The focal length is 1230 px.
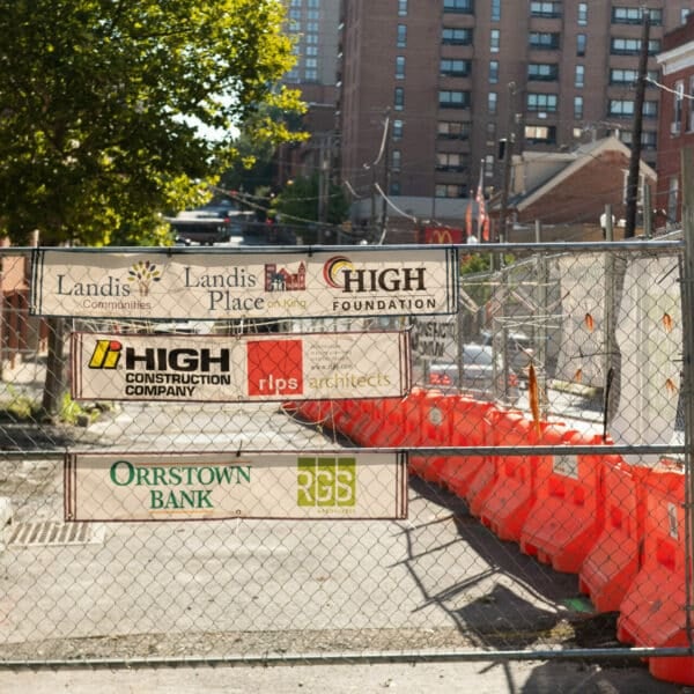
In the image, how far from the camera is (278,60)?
23.6 meters

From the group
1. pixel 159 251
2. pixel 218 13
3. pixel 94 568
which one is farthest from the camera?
pixel 218 13

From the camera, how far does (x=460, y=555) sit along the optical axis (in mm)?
10703

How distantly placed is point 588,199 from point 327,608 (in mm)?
62178

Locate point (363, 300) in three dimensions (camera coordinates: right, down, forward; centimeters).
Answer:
(9, -24, 632)

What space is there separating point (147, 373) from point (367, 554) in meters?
4.83

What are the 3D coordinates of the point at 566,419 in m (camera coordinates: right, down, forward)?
(3.32, 1.09, 18.69)

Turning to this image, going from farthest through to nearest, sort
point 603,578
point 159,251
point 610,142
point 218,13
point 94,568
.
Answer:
point 610,142 > point 218,13 > point 94,568 > point 603,578 > point 159,251

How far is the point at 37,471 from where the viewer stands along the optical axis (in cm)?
1625

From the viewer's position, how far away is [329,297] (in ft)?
20.7

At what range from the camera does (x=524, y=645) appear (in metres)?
7.80

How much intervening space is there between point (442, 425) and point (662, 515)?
730cm

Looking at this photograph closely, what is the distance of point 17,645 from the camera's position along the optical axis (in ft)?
24.9

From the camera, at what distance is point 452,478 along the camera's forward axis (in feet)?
44.9

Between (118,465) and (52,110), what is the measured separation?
56.8 feet

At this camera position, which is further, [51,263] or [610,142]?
[610,142]

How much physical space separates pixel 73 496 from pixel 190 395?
79cm

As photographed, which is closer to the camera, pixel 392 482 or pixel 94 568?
pixel 392 482

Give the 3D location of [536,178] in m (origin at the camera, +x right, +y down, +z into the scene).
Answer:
(10.83, -9.64, 70.69)

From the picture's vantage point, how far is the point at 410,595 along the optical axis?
30.1 feet

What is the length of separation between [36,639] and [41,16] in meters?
15.3

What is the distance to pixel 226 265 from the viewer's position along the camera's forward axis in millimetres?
6289

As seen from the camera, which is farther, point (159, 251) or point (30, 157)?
point (30, 157)
